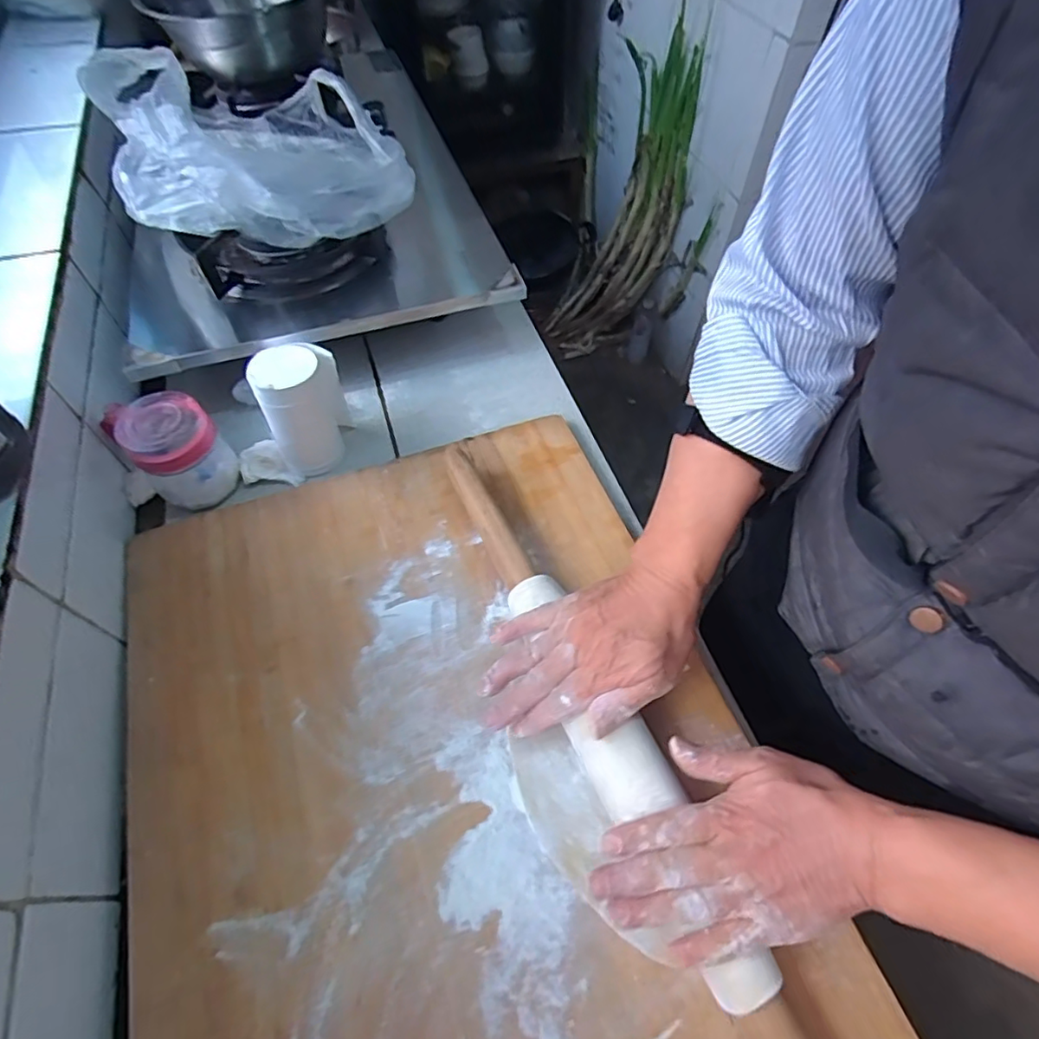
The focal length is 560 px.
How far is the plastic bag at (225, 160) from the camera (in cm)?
61.6
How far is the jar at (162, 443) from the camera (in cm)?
56.8
